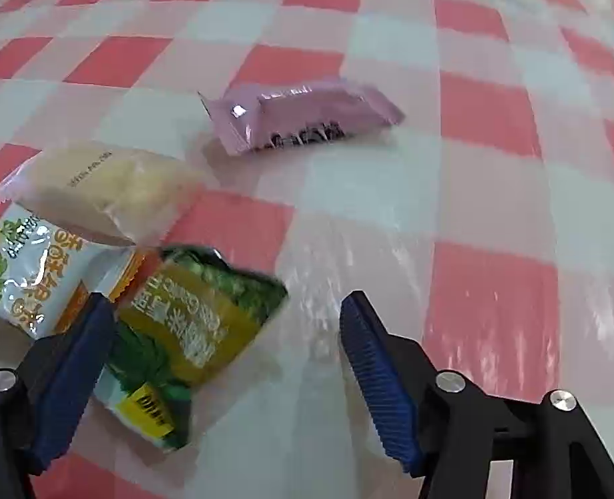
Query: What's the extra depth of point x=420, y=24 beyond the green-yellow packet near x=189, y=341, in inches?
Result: around 5.2 in
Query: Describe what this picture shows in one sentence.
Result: A gripper with blue-padded black fingers is held over a checkered tablecloth with several small wrapped snacks lying on it.
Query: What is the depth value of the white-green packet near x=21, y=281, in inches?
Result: around 4.1 in
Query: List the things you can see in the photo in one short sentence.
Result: Four small wrapped snack packets, a checkered tablecloth and two gripper fingers are in view.
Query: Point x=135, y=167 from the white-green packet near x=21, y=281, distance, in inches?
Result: around 2.5 in
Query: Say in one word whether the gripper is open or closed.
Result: Open
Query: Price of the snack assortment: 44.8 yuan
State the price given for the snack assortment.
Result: 44.8 yuan
